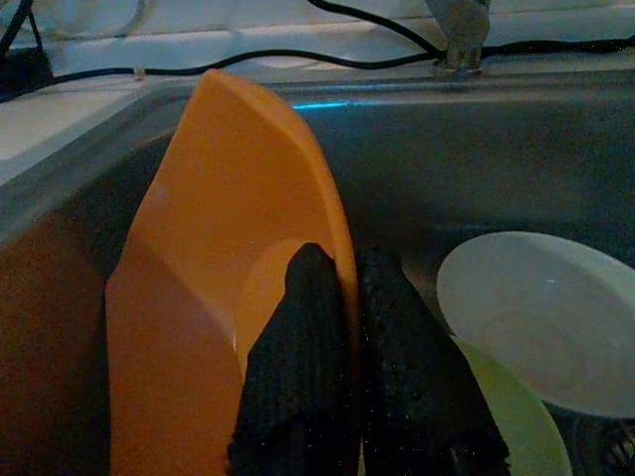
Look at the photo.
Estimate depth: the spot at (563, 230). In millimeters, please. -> 345 mm
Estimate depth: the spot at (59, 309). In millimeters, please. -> 190 mm
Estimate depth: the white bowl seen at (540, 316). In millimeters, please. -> 305 mm
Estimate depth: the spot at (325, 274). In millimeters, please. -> 79 mm
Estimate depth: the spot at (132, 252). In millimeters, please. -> 228 mm
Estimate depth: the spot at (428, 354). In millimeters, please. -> 61 mm
